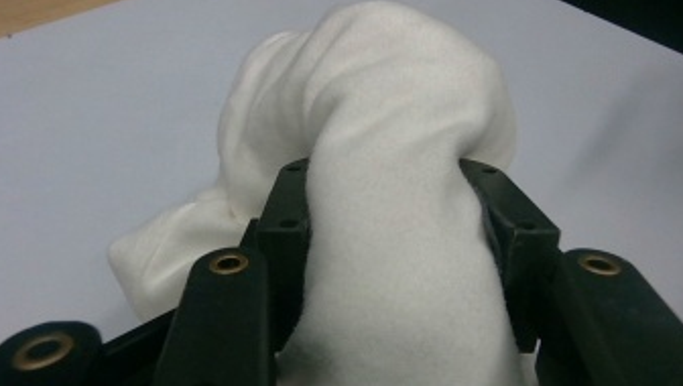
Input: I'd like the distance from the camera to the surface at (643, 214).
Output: 10.3 in, roughly.
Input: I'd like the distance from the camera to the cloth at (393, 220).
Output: 2.9 in, roughly.
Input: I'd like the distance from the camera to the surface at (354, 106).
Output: 3.6 in, roughly.
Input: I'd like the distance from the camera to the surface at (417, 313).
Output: 2.6 in, roughly.
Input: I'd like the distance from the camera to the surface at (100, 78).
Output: 11.1 in, roughly.
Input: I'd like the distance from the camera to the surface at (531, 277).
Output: 2.9 in, roughly.
